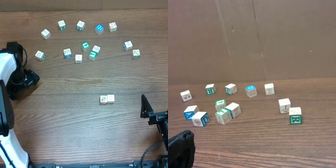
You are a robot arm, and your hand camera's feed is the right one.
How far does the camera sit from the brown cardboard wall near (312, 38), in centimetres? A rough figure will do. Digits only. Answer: 53
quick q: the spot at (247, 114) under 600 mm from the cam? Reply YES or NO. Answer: YES
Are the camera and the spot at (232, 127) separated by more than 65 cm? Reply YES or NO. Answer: NO
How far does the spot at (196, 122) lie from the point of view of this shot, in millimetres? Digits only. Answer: 447
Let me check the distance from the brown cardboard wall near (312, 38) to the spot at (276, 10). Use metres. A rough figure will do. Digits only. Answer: 0.17
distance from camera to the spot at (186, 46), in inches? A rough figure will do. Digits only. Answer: 29
